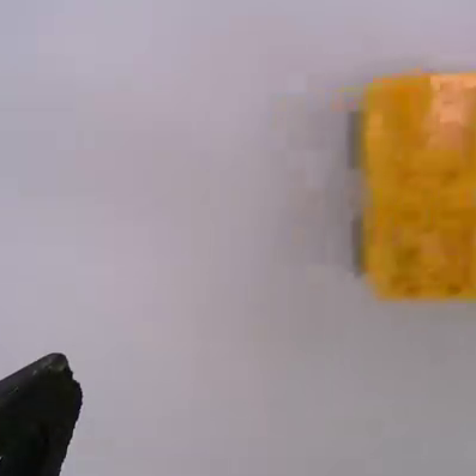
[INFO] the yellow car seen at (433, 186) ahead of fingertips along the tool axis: 10 cm.
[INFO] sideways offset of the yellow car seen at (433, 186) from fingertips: 5 cm right.
